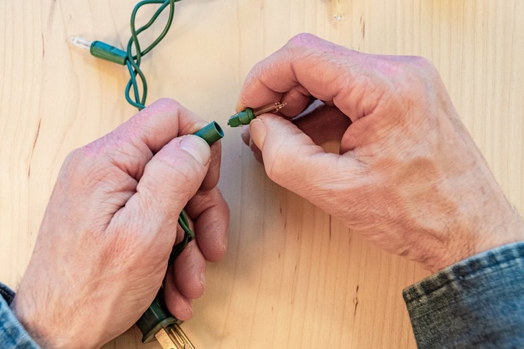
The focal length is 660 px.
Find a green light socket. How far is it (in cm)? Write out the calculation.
Location: (108, 52)
Endpoints: (91, 46), (127, 59)
Apparent size = √((127 - 91)² + (59 - 46)²) = 38 px
Actual size ≈ 2.4 cm
Distance from the camera = focal length × actual size / apparent size = 660 × 2.4 / 38 = 41.7 cm
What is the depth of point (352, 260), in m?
0.390
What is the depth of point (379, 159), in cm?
33.4
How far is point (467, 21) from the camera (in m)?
0.415
